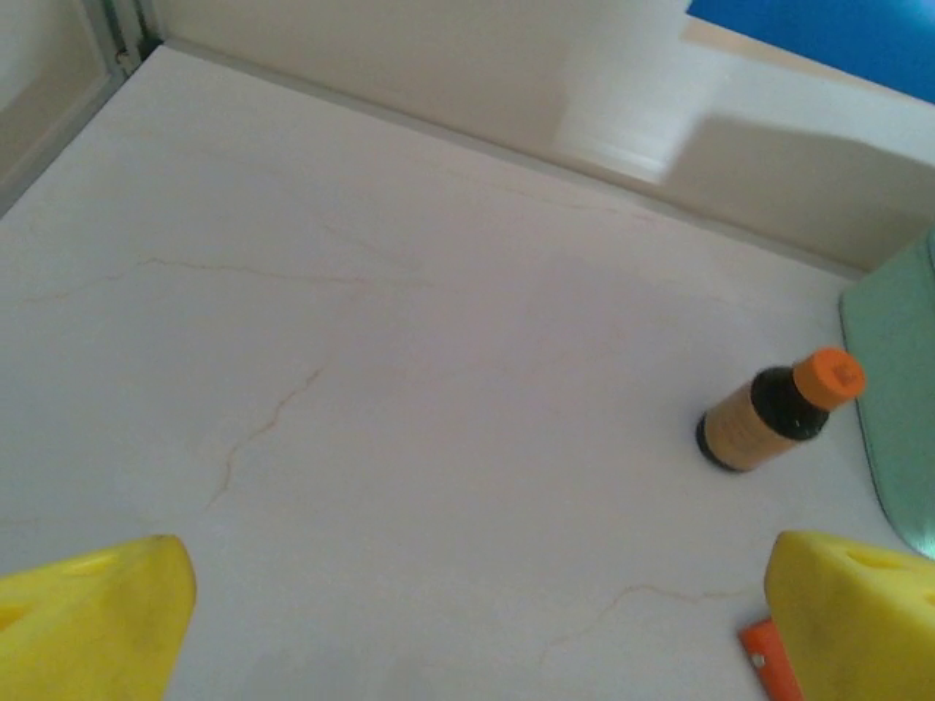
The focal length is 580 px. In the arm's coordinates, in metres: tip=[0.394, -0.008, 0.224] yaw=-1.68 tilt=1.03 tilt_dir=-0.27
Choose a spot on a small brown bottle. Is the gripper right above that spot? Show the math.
Small brown bottle: pixel (780, 409)
Going straight down, the gripper lands at: (366, 657)
Gap right in the picture ≈ 0.198 m
Gap up in the picture ≈ 0.110 m
Picture right, in the arm's axes = (cos(yaw), sin(yaw)) = (cos(-1.68), sin(-1.68)) = (-0.109, -0.994)
Picture up, in the arm's axes = (-sin(yaw), cos(yaw)) = (0.994, -0.109)
Move = gap right × picture right + gap up × picture up = 0.198 × (-0.109, -0.994) + 0.110 × (0.994, -0.109) = (0.088, -0.209) m
Goal = tip + move = (0.394, -0.008) + (0.088, -0.209) = (0.482, -0.217) m
Distance to move = √(0.088² + (-0.209)²) = 0.227 m
Lined up (within 0.02 m)? 0.227 ≥ 0.02, so no
